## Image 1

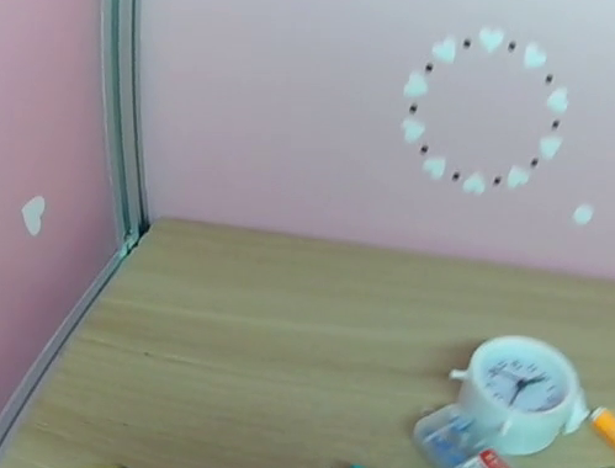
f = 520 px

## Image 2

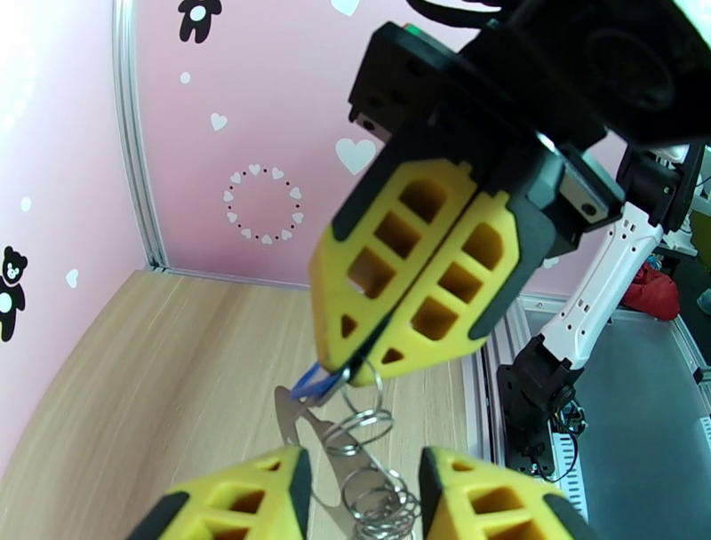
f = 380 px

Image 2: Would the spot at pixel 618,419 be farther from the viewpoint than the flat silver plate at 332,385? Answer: Yep.
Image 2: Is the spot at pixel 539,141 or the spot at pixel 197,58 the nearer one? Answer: The spot at pixel 539,141.
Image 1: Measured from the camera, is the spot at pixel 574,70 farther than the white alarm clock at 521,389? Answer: Yep.
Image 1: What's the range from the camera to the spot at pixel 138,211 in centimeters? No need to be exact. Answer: About 60 cm.
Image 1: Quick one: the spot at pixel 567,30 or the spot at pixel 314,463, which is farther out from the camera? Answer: The spot at pixel 567,30.
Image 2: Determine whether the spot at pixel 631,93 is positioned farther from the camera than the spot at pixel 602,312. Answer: Nope.
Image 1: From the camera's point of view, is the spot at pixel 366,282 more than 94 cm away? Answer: Nope.
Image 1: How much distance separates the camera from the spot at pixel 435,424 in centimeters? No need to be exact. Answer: About 34 cm.
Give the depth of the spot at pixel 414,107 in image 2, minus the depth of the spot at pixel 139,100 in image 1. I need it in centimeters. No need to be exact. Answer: -45 cm.
